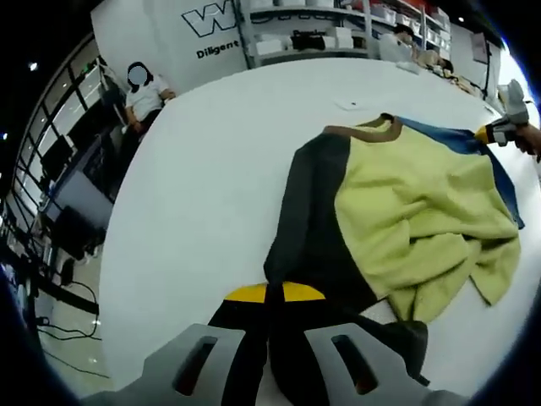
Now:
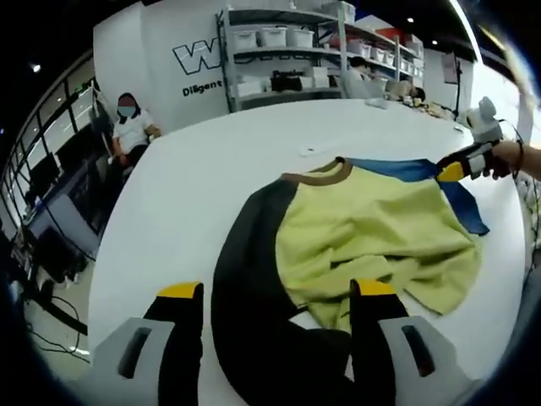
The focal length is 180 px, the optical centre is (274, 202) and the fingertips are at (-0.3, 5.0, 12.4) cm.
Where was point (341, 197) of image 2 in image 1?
[397, 157]
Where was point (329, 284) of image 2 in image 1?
[417, 268]
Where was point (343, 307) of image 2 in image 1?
[422, 295]
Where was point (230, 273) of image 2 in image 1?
[292, 249]
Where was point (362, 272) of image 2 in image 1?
[445, 254]
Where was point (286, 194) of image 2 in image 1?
[341, 148]
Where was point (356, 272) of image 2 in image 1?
[440, 254]
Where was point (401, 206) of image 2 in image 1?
[461, 178]
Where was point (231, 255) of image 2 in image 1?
[292, 225]
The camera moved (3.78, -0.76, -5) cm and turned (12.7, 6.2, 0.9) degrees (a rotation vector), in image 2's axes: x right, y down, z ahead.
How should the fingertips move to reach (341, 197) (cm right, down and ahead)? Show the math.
Match in image 1: (397, 157)
Lens distortion: too large to triangulate
Depth ≈ 24.6 cm
Right of the camera ≈ 9.5 cm
Down from the camera ≈ -0.8 cm
From the fingertips = (right, down, depth) − fingertips = (9.5, -0.8, 24.6) − (-0.3, 5.0, 12.4) = (9.8, -5.8, 12.2) cm
Between the fingers? no
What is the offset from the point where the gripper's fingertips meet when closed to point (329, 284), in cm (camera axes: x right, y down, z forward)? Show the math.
Match in image 1: (417, 268)
Lens distortion: too large to triangulate
Depth ≈ 14.1 cm
Right of the camera ≈ 4.8 cm
Down from the camera ≈ 7.2 cm
From the fingertips = (right, down, depth) − fingertips = (4.8, 7.2, 14.1) − (-0.3, 5.0, 12.4) = (5.1, 2.2, 1.7) cm
Between the fingers? no
